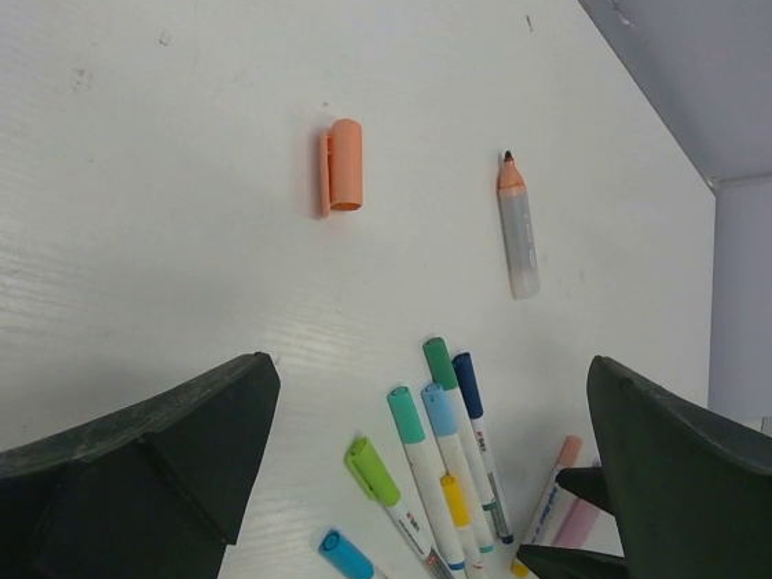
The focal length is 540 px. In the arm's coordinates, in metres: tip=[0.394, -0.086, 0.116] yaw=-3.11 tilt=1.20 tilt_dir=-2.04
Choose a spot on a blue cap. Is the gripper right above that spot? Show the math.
Blue cap: at (337, 549)
Where the gripper would land: (228, 355)
Offset right in the image ≈ 0.054 m
Offset up in the image ≈ -0.092 m
Image right, in the arm's axes = (cos(yaw), sin(yaw)) = (cos(-3.11), sin(-3.11)) = (-1.000, -0.032)
Image up, in the arm's axes = (-sin(yaw), cos(yaw)) = (0.032, -1.000)
Move = offset right × image right + offset up × image up = 0.054 × (-1.000, -0.032) + (-0.092) × (0.032, -1.000) = (-0.057, 0.090) m
Target = tip + move = (0.394, -0.086) + (-0.057, 0.090) = (0.337, 0.004) m
Length of the move = √((-0.057)² + 0.090²) = 0.107 m
Lined up (within 0.02 m)? 0.107 ≥ 0.02, so no
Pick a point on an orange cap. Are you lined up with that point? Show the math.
Orange cap: at (340, 153)
Where the gripper would land: (228, 355)
Offset right in the image ≈ 0.041 m
Offset up in the image ≈ 0.092 m
Image right, in the arm's axes = (cos(yaw), sin(yaw)) = (cos(-3.11), sin(-3.11)) = (-1.000, -0.032)
Image up, in the arm's axes = (-sin(yaw), cos(yaw)) = (0.032, -1.000)
Move = offset right × image right + offset up × image up = 0.041 × (-1.000, -0.032) + 0.092 × (0.032, -1.000) = (-0.038, -0.093) m
Target = tip + move = (0.394, -0.086) + (-0.038, -0.093) = (0.356, -0.179) m
Length of the move = √((-0.038)² + (-0.093)²) = 0.100 m
Lined up (within 0.02 m)? 0.100 ≥ 0.02, so no
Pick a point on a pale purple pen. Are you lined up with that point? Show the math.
Pale purple pen: at (582, 515)
Where the gripper would land: (228, 355)
Offset right in the image ≈ 0.316 m
Offset up in the image ≈ -0.139 m
Image right, in the arm's axes = (cos(yaw), sin(yaw)) = (cos(-3.11), sin(-3.11)) = (-1.000, -0.032)
Image up, in the arm's axes = (-sin(yaw), cos(yaw)) = (0.032, -1.000)
Move = offset right × image right + offset up × image up = 0.316 × (-1.000, -0.032) + (-0.139) × (0.032, -1.000) = (-0.320, 0.129) m
Target = tip + move = (0.394, -0.086) + (-0.320, 0.129) = (0.074, 0.043) m
Length of the move = √((-0.320)² + 0.129²) = 0.345 m
Lined up (within 0.02 m)? 0.345 ≥ 0.02, so no
